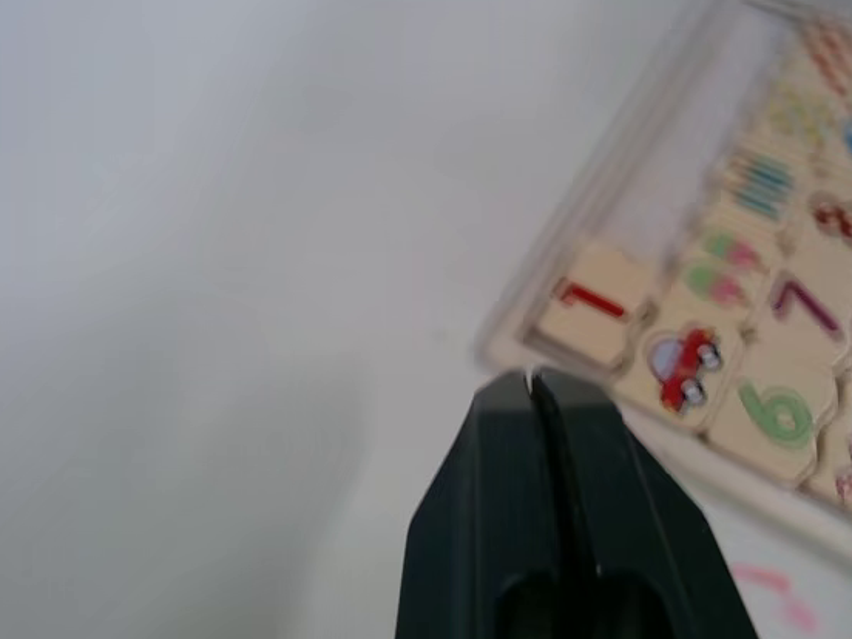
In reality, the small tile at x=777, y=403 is 2.5 centimeters wide.
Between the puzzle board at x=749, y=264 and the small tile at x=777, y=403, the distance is 4.2 centimeters.
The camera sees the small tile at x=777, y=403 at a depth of 16.0 centimeters.
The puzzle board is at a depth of 17.7 centimeters.
